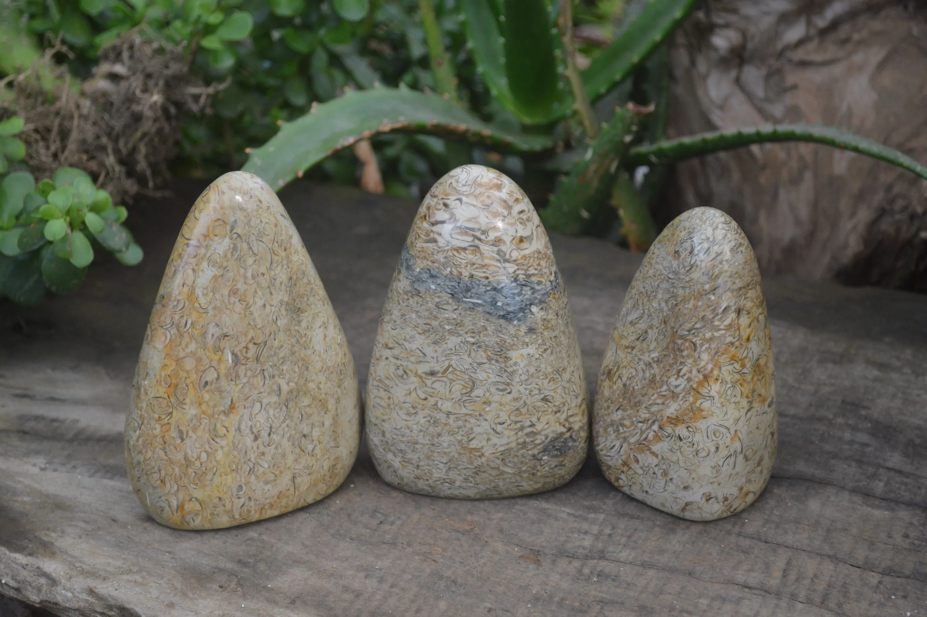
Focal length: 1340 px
> Distance, the smallest fossil stone seen at (x=690, y=375) to the spot at pixel (x=308, y=499) (meters)? Use a full sentence.
The segment joining the smallest fossil stone seen at (x=690, y=375) and the spot at pixel (x=308, y=499) has a length of 0.16 m.
> Which one is more distant from the lens: the spot at pixel (x=236, y=269) or the aloe leaf seen at (x=368, y=124)? Use a full sentence.
From the camera's viewpoint, the farther of the spot at pixel (x=236, y=269) and the aloe leaf seen at (x=368, y=124) is the aloe leaf seen at (x=368, y=124).
> Estimate the camera's range to the spot at pixel (x=308, y=499). (in meters) Use a full sentence.
The camera is separated from the spot at pixel (x=308, y=499) by 0.56 m.
> Roughly how far is the aloe leaf seen at (x=368, y=124) from the polished fossil stone seen at (x=239, y=372) in the actual scene (meters)? Use a full sentence.
The vector from the aloe leaf seen at (x=368, y=124) to the polished fossil stone seen at (x=239, y=372) has a length of 0.19 m.
> Which is the far one, the smallest fossil stone seen at (x=690, y=375) or the spot at pixel (x=91, y=354)? Use a full sentence.
Given the smallest fossil stone seen at (x=690, y=375) and the spot at pixel (x=91, y=354), the farther one from the lens is the spot at pixel (x=91, y=354).
> distance from camera to the polished fossil stone seen at (x=239, y=372) (meters)? Use a full sentence.
Seen from the camera, the polished fossil stone seen at (x=239, y=372) lies at a depth of 0.53 m.
